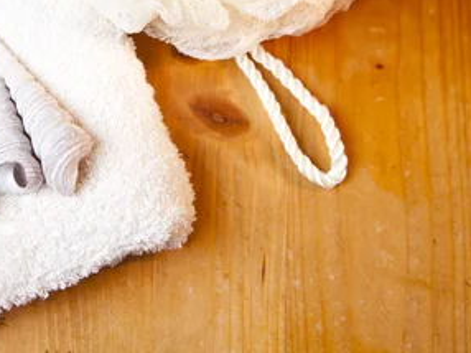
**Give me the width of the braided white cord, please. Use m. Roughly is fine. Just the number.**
0.02

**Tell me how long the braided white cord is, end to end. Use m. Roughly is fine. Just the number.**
0.06

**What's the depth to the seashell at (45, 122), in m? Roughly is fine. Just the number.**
0.45

